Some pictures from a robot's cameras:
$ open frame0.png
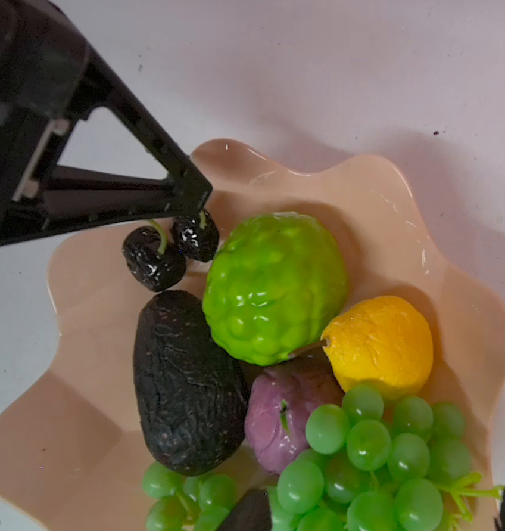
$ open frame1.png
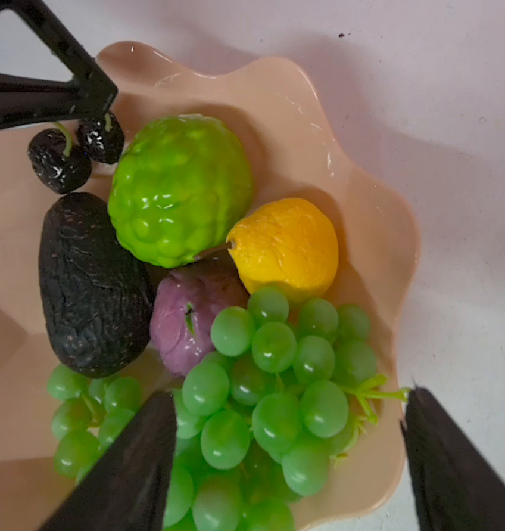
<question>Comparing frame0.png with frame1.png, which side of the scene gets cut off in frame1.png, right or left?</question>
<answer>left</answer>
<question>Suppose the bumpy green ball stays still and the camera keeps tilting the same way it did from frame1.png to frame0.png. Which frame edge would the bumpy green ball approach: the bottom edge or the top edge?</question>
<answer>the bottom edge</answer>
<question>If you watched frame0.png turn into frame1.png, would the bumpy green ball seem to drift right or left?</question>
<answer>left</answer>
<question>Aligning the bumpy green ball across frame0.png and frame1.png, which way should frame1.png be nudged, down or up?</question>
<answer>down</answer>
